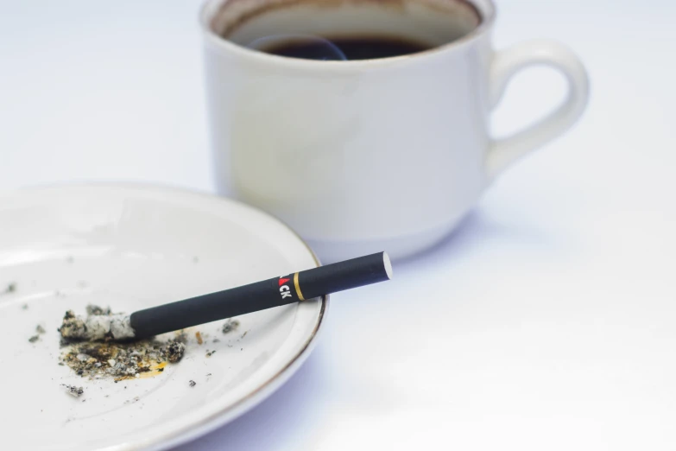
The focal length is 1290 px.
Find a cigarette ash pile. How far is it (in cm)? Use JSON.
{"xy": [120, 354], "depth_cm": 32.0}
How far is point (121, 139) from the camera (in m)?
0.46
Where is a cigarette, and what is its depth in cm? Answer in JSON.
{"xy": [233, 301], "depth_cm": 31.0}
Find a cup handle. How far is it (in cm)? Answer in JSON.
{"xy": [549, 121], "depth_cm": 35.9}
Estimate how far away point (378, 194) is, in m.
0.34
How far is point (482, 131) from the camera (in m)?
0.35
